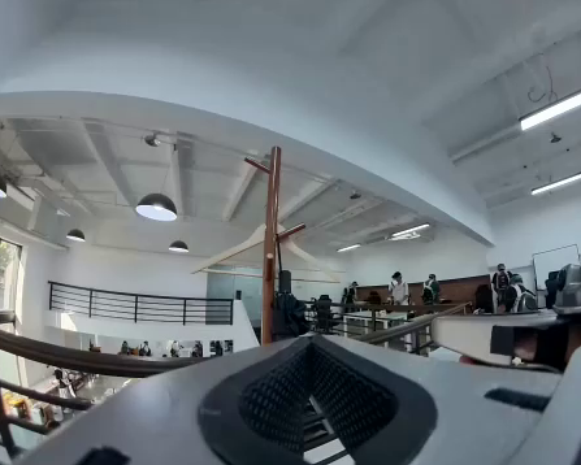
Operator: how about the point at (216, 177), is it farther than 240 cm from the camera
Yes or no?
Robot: yes
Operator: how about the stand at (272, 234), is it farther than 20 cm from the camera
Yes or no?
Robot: yes
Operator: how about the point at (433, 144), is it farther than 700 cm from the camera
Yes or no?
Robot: no
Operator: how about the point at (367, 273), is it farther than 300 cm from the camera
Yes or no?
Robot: yes
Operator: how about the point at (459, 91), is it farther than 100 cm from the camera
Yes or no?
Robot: yes
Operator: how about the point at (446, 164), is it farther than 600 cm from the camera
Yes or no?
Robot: no
